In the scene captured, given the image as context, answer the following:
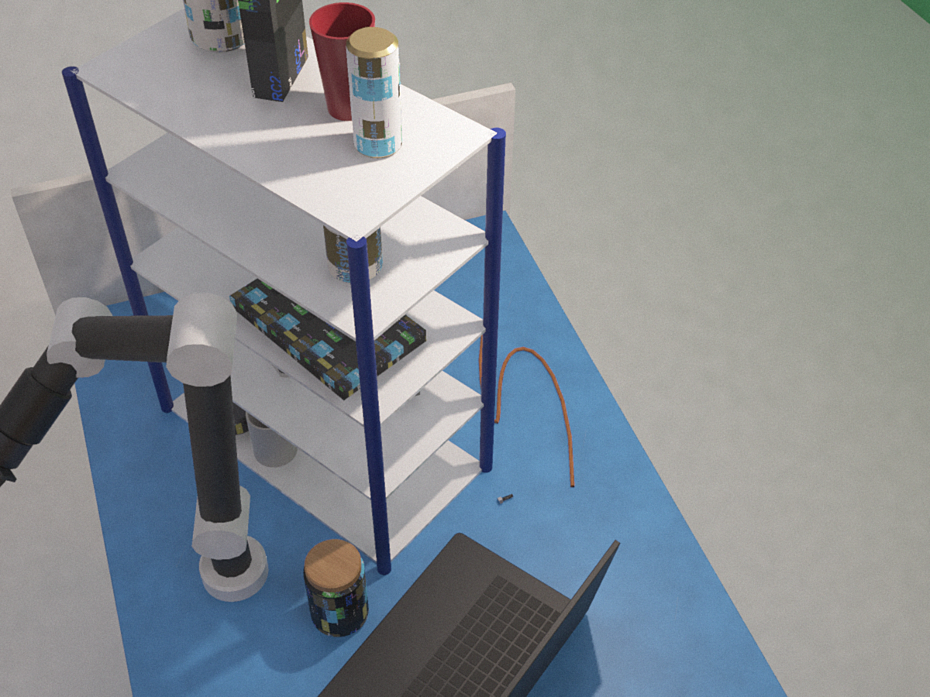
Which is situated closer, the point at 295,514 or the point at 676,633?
the point at 676,633

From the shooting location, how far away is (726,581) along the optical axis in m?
2.52

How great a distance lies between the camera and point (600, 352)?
9.725 ft

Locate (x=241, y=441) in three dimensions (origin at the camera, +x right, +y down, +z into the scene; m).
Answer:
(-0.341, 0.141, 1.788)

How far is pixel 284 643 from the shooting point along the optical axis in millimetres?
1569

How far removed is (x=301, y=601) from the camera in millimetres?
1611

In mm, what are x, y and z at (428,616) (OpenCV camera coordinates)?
(-49, 363, 1583)

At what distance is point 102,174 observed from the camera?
147.7cm

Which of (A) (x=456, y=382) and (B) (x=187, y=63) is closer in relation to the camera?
(B) (x=187, y=63)

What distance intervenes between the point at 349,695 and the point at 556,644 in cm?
27.7

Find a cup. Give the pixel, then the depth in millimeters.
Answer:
(335, 50), 1232 millimeters

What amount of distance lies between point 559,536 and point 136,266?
0.70m

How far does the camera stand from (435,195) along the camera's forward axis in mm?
2073

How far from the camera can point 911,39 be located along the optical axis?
3.91m

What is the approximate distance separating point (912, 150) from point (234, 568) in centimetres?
269.5

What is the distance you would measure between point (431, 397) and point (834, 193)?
212.5 cm

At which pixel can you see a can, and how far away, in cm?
(375, 91), 119.9 cm

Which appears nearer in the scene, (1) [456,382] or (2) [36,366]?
(2) [36,366]

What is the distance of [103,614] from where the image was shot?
2463 millimetres
